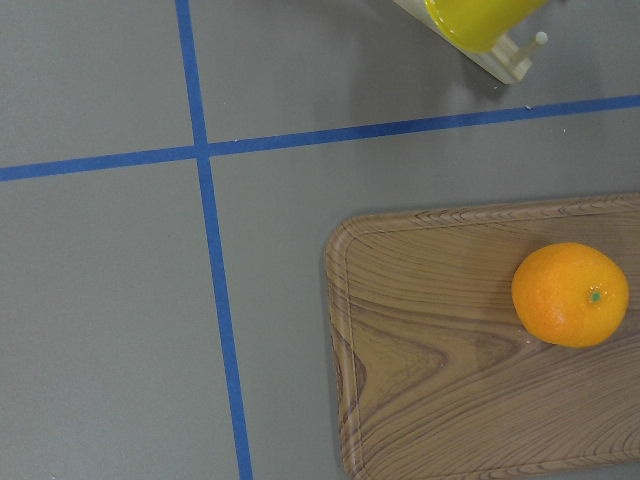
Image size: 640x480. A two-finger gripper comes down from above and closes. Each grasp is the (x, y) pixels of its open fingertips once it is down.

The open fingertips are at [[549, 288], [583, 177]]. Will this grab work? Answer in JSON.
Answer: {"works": false, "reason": "finger_hits_object"}

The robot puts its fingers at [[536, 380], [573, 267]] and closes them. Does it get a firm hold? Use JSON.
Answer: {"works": false, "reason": "finger_hits_object"}

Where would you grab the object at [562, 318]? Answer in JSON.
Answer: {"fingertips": [[553, 352], [573, 232]]}

